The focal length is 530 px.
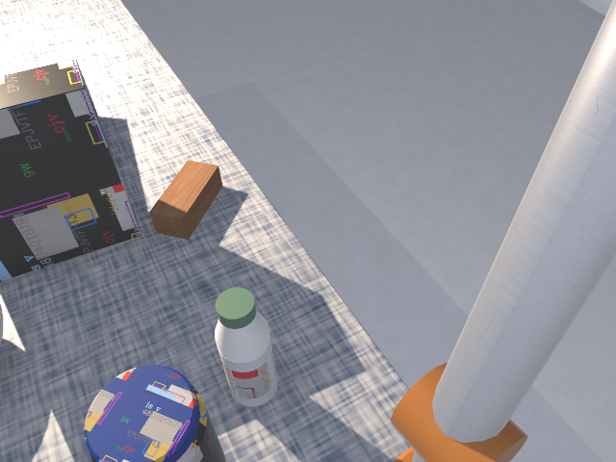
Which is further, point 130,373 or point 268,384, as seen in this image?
point 268,384

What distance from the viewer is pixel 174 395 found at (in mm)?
338

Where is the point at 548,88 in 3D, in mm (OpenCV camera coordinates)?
(1079, -642, 2402)

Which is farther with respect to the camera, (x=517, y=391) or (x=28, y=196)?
(x=28, y=196)

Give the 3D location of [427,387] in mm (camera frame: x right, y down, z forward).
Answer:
(70, 92, 313)

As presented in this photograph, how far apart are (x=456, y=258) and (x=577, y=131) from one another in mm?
1600

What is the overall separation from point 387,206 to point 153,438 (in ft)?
5.423

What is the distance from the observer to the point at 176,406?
332 millimetres

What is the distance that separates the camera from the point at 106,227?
24.07 inches

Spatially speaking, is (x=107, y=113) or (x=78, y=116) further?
(x=107, y=113)

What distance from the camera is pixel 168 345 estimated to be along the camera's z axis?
53.4 centimetres

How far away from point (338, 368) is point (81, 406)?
24.0 cm

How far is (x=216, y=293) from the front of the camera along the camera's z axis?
0.577 meters

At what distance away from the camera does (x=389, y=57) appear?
2654mm

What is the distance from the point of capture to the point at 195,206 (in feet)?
2.084

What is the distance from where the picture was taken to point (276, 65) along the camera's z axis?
2.641 m

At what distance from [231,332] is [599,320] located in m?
1.460

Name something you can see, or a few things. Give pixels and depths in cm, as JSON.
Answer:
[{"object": "block", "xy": [186, 199], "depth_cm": 63.2}, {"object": "bottle", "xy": [244, 347], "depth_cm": 41.9}]
